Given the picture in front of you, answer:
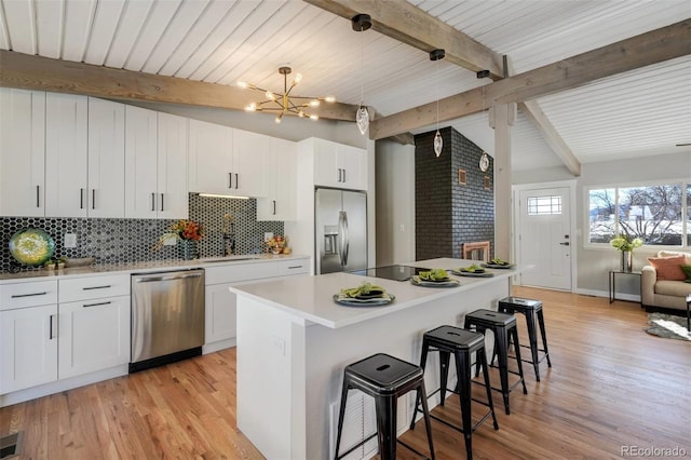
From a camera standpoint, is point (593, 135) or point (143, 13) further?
point (593, 135)

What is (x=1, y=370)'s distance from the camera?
2.34 meters

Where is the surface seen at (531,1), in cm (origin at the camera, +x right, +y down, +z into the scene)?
(149, -183, 264)

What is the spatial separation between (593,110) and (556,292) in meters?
3.47

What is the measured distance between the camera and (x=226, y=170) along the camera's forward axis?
12.5 feet

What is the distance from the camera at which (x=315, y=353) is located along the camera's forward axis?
166 centimetres

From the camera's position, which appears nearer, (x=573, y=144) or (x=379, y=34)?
(x=379, y=34)

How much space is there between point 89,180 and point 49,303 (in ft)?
3.65

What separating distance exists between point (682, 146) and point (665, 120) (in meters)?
1.06

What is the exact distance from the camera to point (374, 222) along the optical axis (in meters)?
5.06

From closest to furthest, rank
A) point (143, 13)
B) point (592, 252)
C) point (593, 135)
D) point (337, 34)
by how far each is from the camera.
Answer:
point (143, 13)
point (337, 34)
point (593, 135)
point (592, 252)

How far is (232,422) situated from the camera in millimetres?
2193

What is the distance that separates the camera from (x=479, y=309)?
9.30 feet

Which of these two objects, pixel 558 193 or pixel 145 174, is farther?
pixel 558 193

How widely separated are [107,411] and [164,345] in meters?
0.76

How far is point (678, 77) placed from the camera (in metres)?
3.66

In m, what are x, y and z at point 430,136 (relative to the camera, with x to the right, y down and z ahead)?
(1.47, -1.62, 5.70)

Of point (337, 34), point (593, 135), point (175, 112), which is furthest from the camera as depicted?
point (593, 135)

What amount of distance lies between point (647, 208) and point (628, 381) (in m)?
4.20

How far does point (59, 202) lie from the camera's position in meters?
2.85

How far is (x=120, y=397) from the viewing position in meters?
2.53

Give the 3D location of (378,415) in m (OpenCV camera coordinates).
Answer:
(0.15, 0.84, 1.49)

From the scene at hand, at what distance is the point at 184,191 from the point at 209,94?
110cm
